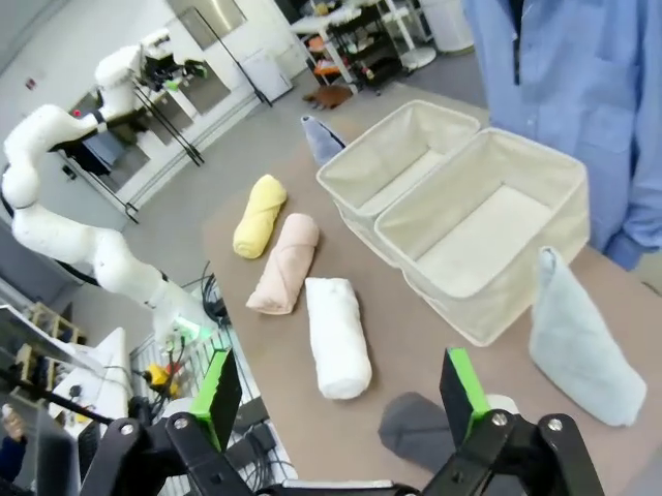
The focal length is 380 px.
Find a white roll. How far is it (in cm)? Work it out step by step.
Pixel: (338, 346)
Edge pixels: (310, 342), (362, 332)
Span in the image = √((362 - 310)² + (342 - 332)²) = 53 px
Real span ≈ 8.5 cm
Distance from the camera = focal length × real span / span in the image = 380 × 8.5 / 53 = 60.9 cm
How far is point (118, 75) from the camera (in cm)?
75.8
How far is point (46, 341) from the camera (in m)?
0.83
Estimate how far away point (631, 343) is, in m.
0.40
